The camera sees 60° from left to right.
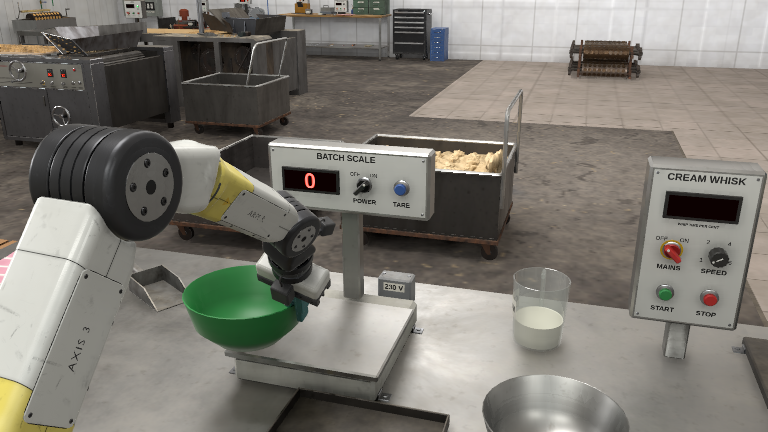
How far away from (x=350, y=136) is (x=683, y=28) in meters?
8.08

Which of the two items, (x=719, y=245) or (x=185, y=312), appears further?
(x=185, y=312)

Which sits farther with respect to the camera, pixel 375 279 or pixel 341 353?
pixel 375 279

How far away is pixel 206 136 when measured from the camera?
6968 mm

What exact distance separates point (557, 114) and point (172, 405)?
7428mm

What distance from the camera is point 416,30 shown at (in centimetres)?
1290.4

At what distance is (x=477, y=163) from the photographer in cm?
416.7

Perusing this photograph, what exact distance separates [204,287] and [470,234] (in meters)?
2.74

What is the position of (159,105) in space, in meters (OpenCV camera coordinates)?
(-2.395, -1.179, 7.055)

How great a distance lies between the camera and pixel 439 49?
1295.6 cm

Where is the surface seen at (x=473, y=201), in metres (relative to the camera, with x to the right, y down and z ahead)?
(0.509, -0.083, 3.764)

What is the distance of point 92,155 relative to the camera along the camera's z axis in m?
0.57

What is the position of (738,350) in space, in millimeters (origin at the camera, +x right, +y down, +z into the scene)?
(724, 275, 1350)

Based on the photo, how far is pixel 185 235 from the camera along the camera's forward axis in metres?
4.21

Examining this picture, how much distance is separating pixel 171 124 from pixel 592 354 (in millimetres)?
6748

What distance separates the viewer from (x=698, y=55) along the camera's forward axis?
39.556ft

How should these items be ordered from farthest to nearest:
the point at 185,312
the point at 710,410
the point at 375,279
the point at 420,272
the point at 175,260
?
the point at 420,272
the point at 175,260
the point at 375,279
the point at 185,312
the point at 710,410

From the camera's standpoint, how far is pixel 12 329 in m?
0.54

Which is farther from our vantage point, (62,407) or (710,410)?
(710,410)

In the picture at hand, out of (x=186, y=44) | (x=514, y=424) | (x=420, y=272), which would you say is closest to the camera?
(x=514, y=424)

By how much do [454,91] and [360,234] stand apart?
849.4 centimetres

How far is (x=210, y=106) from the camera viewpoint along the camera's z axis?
22.528 feet

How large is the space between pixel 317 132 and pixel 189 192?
6.53m
